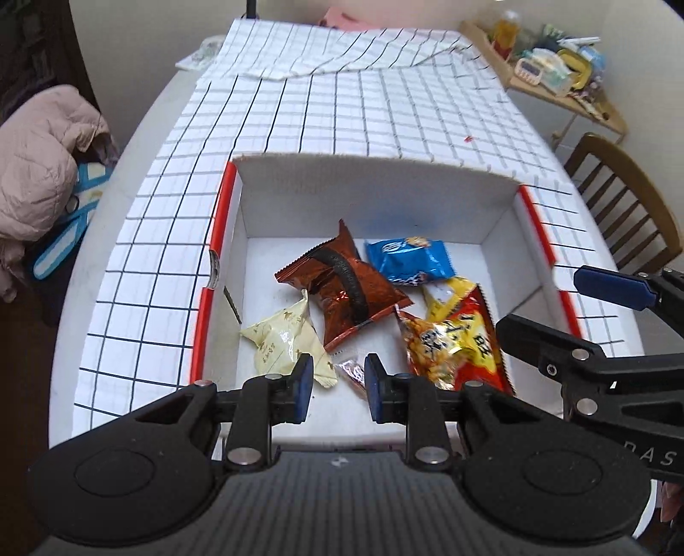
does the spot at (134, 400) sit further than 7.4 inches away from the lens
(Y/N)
Y.
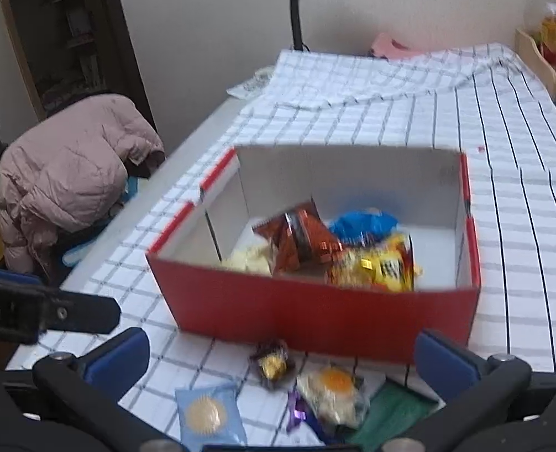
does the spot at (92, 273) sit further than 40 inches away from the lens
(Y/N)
N.
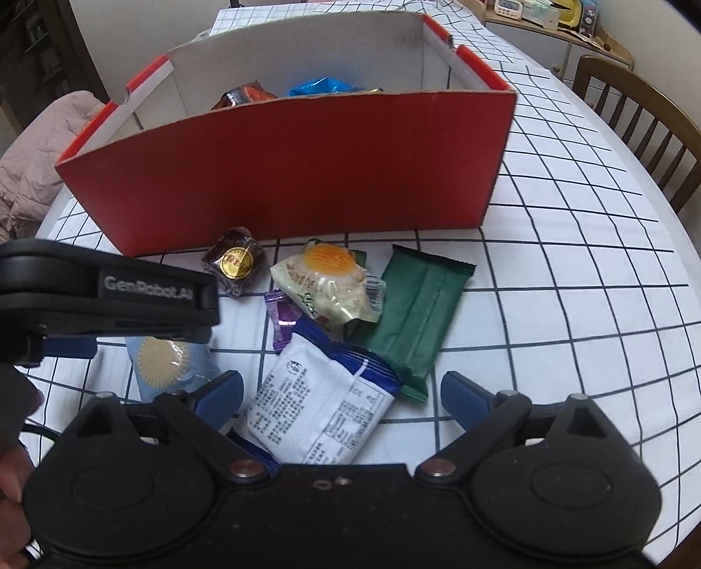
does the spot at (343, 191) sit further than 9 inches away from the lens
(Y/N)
N.
